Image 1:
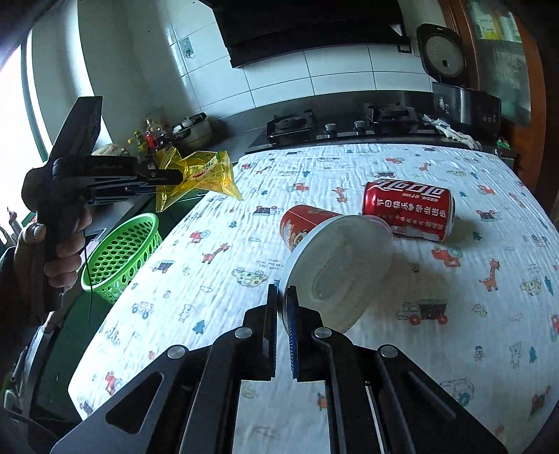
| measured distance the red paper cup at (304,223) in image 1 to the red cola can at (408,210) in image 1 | 11.9 centimeters |
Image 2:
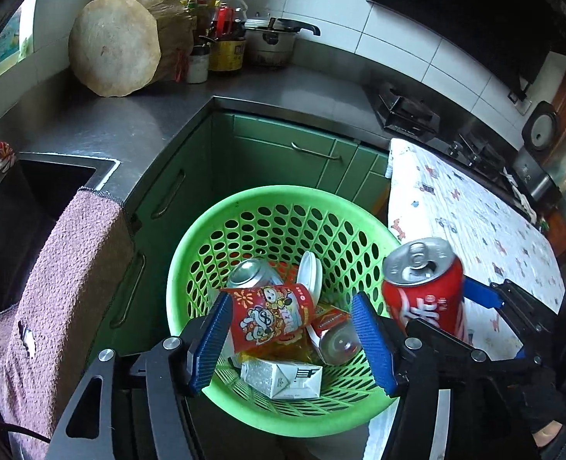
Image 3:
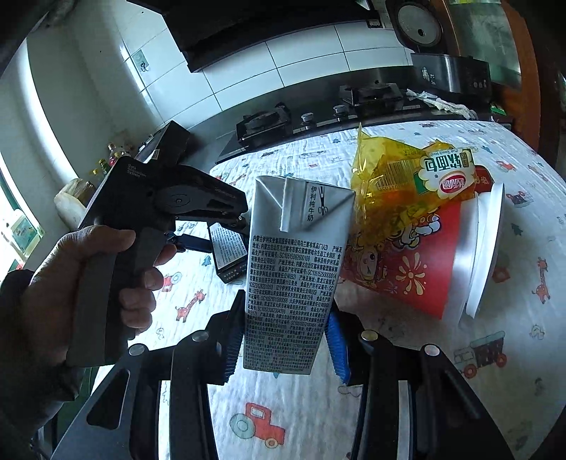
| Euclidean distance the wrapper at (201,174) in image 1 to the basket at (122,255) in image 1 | 51.7 centimeters |
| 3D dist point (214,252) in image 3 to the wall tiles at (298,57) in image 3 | 98.8 centimeters |
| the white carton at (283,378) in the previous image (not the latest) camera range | 22.0 centimeters |
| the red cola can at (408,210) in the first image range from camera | 20.3 centimeters |
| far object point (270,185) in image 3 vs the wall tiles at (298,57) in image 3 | the wall tiles at (298,57) in image 3 |
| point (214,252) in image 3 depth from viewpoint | 25.0 centimeters |
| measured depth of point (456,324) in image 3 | 8.5 centimeters |
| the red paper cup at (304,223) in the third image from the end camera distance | 20.2 centimeters |
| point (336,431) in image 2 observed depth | 13.6 centimeters |
